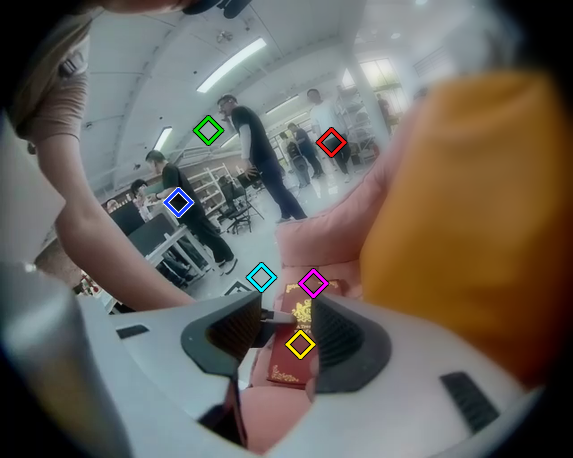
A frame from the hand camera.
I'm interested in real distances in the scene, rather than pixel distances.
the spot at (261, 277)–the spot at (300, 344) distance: 3.6ft.
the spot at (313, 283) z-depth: 1.3ft.
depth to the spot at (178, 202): 4.0ft.
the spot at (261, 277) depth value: 4.2ft.
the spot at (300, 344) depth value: 0.8ft.
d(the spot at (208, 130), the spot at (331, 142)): 12.4ft.
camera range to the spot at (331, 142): 7.6ft.
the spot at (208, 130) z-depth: 11.0ft.
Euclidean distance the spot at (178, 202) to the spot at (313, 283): 5.1ft.
